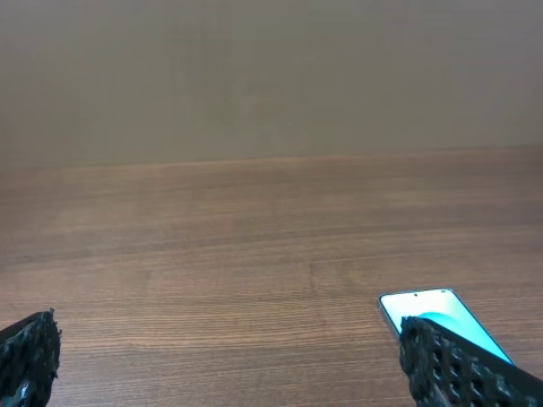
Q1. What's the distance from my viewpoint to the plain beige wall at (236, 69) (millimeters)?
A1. 553 mm

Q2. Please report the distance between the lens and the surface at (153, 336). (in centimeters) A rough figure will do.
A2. 30 cm

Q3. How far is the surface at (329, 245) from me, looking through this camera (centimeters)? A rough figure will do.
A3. 42 cm

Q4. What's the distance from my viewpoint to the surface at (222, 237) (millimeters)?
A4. 428 mm

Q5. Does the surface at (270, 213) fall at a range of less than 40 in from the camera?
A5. yep

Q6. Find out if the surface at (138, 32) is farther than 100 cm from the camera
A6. nope

